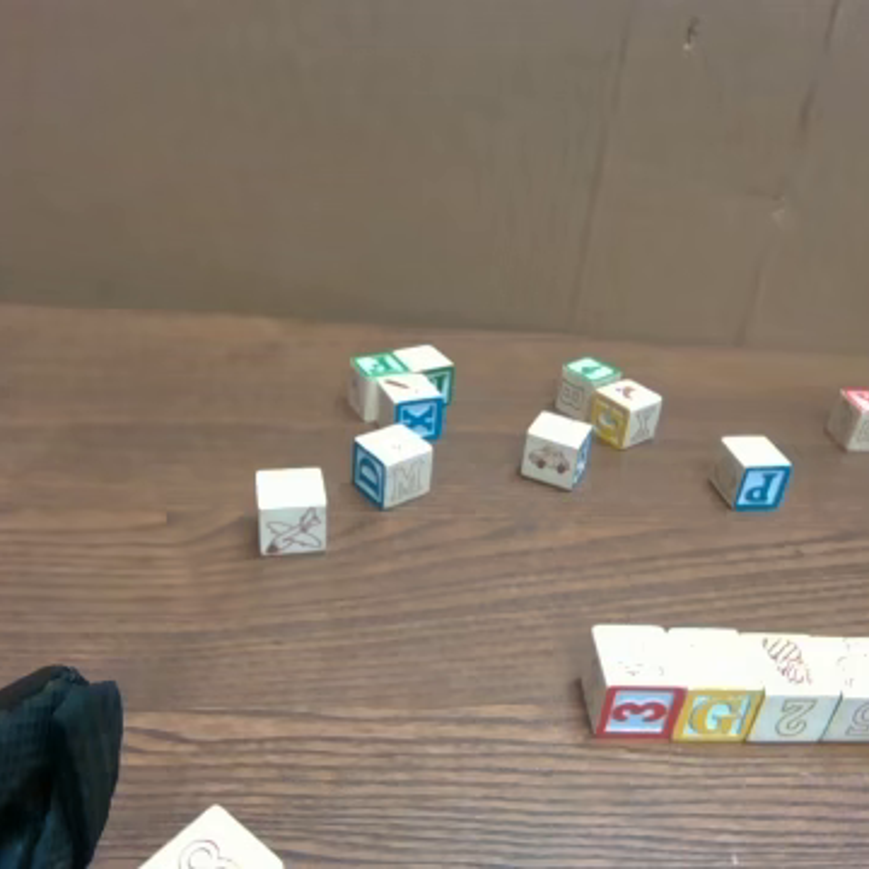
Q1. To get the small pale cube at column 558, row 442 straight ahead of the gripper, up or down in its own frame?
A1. down

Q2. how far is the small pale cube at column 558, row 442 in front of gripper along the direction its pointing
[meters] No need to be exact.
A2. 0.32 meters

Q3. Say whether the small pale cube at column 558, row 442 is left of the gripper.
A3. no

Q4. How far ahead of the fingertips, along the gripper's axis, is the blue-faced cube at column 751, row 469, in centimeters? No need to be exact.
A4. 31 centimeters

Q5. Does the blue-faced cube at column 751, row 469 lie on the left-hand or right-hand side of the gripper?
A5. right

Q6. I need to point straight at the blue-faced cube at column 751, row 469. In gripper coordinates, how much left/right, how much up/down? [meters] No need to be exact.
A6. 0.15 meters right / 0.13 meters down

